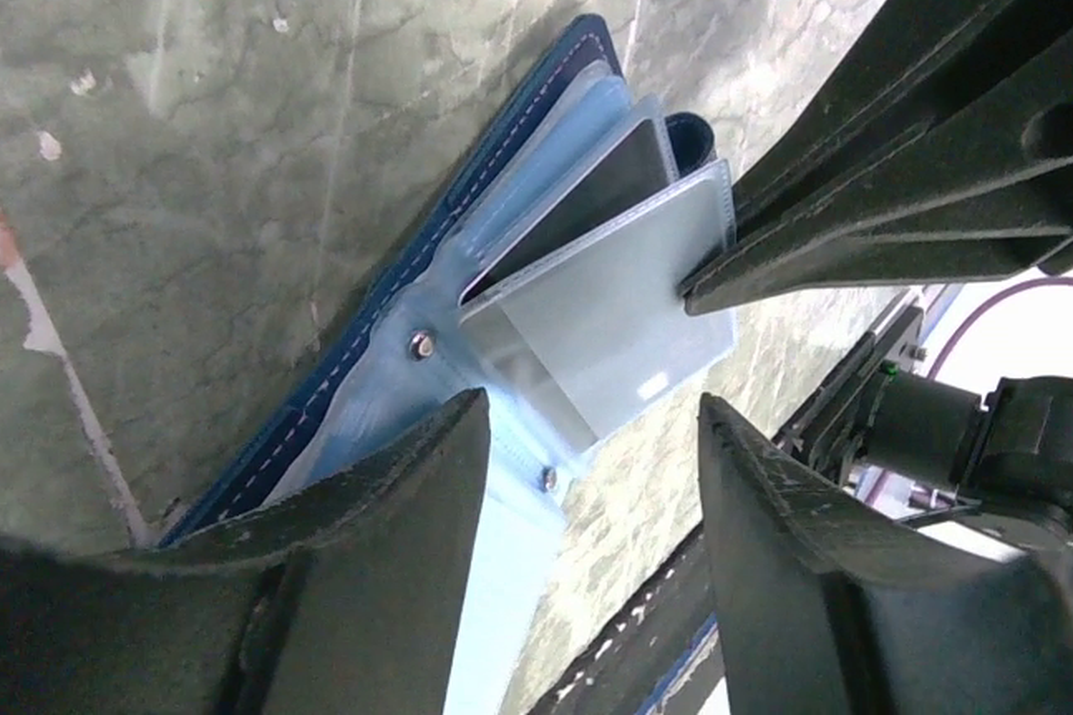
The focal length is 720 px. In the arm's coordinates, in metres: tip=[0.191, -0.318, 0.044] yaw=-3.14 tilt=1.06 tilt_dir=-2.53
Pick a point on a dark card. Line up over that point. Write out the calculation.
Dark card: at (587, 204)
Spot straight below the gripper: (528, 383)
Offset right in the image ~ 0.013 m
Offset up in the image ~ 0.038 m
Image right, in the arm's axes = (cos(yaw), sin(yaw)) = (cos(-3.14), sin(-3.14)) = (-1.000, -0.002)
Image up, in the arm's axes = (-sin(yaw), cos(yaw)) = (0.002, -1.000)
Move = offset right * image right + offset up * image up = 0.013 * (-1.000, -0.002) + 0.038 * (0.002, -1.000) = (-0.013, -0.038) m
New position = tip + move = (0.191, -0.318) + (-0.013, -0.038) = (0.178, -0.356) m
Distance to move = sqrt((-0.013)**2 + (-0.038)**2) = 0.040 m
Lined up to begin with (within 0.02 m)? 0.040 >= 0.02, so no
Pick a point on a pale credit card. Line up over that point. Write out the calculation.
Pale credit card: at (626, 317)
Spot straight below the gripper: (528, 383)
Offset right in the image ~ 0.021 m
Offset up in the image ~ 0.012 m
Image right, in the arm's axes = (cos(yaw), sin(yaw)) = (cos(-3.14), sin(-3.14)) = (-1.000, -0.002)
Image up, in the arm's axes = (-sin(yaw), cos(yaw)) = (0.002, -1.000)
Move = offset right * image right + offset up * image up = 0.021 * (-1.000, -0.002) + 0.012 * (0.002, -1.000) = (-0.021, -0.012) m
New position = tip + move = (0.191, -0.318) + (-0.021, -0.012) = (0.170, -0.330) m
Distance to move = sqrt((-0.021)**2 + (-0.012)**2) = 0.024 m
Lined up to begin with (within 0.02 m)? 0.024 >= 0.02, so no
